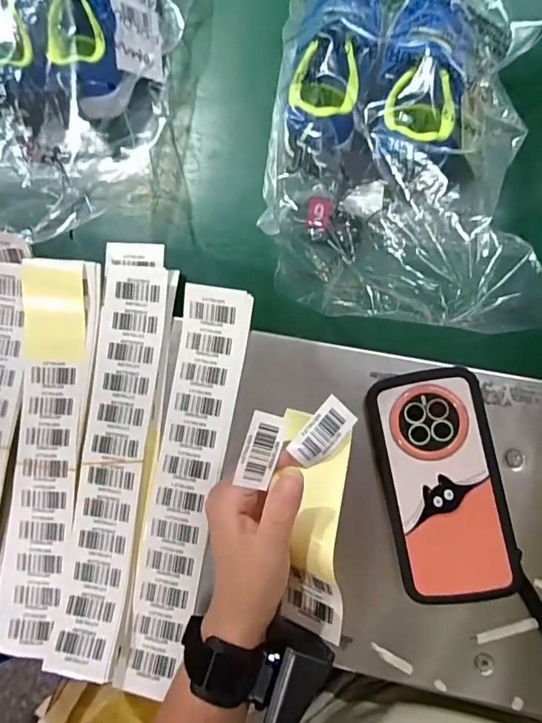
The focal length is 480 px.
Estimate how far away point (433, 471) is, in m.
0.345
